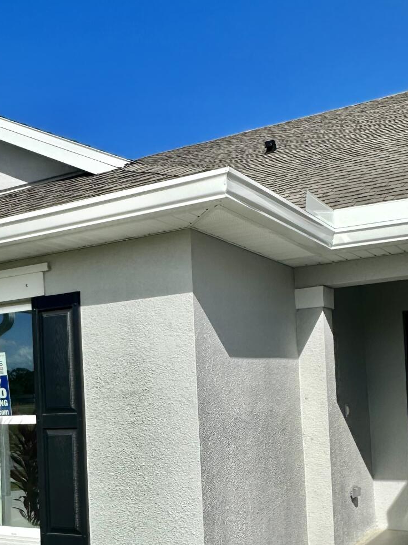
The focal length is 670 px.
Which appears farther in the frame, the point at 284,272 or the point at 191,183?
the point at 284,272

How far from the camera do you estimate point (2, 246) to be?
16.5ft

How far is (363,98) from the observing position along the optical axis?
10.3 m

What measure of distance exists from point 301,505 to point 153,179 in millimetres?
3247

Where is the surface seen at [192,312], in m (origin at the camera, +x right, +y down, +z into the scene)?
(-0.08, 0.28, 4.66)

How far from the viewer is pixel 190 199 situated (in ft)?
14.0

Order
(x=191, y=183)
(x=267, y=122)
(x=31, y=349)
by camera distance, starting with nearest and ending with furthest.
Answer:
1. (x=191, y=183)
2. (x=31, y=349)
3. (x=267, y=122)

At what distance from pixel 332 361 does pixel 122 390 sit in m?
2.48

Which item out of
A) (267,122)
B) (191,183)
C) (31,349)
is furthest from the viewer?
(267,122)

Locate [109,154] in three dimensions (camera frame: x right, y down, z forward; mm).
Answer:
(-914, -1106, 6599)

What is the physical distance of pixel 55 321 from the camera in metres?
5.17

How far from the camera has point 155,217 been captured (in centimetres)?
447

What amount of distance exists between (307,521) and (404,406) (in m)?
2.47

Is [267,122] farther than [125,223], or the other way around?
[267,122]

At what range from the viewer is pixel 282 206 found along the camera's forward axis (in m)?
4.94

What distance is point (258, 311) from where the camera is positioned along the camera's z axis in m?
5.69

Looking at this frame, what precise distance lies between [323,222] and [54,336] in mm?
2394

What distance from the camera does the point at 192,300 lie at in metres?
4.67

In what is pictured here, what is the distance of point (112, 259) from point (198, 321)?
86cm

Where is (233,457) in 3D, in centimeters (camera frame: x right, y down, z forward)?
(23, 138, 491)

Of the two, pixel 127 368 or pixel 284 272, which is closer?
pixel 127 368

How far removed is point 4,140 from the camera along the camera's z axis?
7045 millimetres

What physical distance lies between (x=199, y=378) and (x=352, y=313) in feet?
12.6
